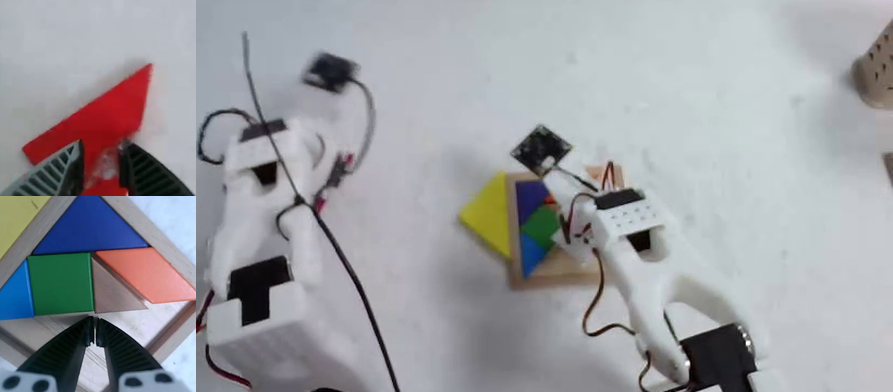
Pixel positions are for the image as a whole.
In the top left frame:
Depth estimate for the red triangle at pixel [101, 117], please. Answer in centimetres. Looking through the camera, the red triangle at pixel [101, 117] is about 13.0 centimetres away.
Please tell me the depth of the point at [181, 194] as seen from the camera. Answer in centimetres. The range from the camera to the point at [181, 194] is 9.5 centimetres.
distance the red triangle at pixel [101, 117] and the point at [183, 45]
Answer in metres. The estimated distance from the point at [183, 45] to the red triangle at pixel [101, 117] is 0.044 metres.
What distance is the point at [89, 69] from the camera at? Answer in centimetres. The distance between the lens and the point at [89, 69] is 13.2 centimetres.
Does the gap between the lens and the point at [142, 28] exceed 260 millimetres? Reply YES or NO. NO
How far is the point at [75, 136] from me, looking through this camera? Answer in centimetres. The z-distance from the camera to the point at [75, 136] is 13.4 centimetres.
